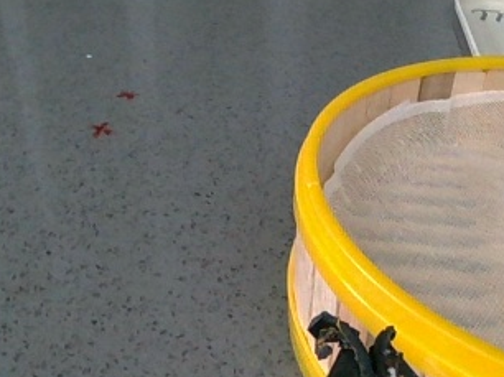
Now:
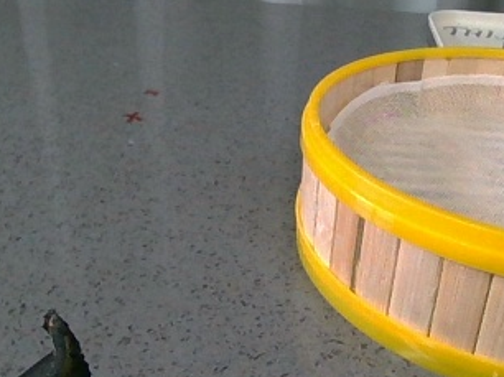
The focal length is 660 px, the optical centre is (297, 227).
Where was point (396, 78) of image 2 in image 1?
[419, 96]
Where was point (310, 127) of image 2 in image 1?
[305, 186]
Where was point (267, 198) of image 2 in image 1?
[255, 248]
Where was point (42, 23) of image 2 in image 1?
[12, 2]
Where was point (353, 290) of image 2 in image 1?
out of view
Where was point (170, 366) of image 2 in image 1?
out of view
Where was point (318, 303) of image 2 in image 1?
out of view
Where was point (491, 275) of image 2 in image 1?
out of view
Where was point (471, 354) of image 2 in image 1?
out of view
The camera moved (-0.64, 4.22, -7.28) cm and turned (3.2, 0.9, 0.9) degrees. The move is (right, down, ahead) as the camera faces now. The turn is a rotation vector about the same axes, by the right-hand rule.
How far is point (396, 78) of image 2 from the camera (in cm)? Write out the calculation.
Same point in image 1: (419, 96)
Lens distortion: small
Corrected for the turn = (419, 96) rotated by (-3.2, -0.9, -0.9) degrees = (405, 132)
Shift in y = 132 - 78 = 54 px
Pixels from centre = 132 - 227 = -95 px
Depth = (focal length * move down - pixels from centre * move ahead) / shift = (660 * 4.22 - (-95) * (-7.28)) / 54 = (2785.2 - 691.6) / 54 = 2093.6 / 54 = 38.8 cm
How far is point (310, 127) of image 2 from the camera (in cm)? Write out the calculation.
Same point in image 1: (305, 186)
Lens distortion: small
Corrected for the turn = (305, 186) rotated by (-3.2, -0.9, -0.9) degrees = (294, 223)
Shift in y = 223 - 127 = 96 px
Pixels from centre = 223 - 227 = -4 px
Depth = (focal length * move down - pixels from centre * move ahead) / shift = (660 * 4.22 - (-4) * (-7.28)) / 96 = (2785.2 - 29.12) / 96 = 2756.08 / 96 = 28.7 cm
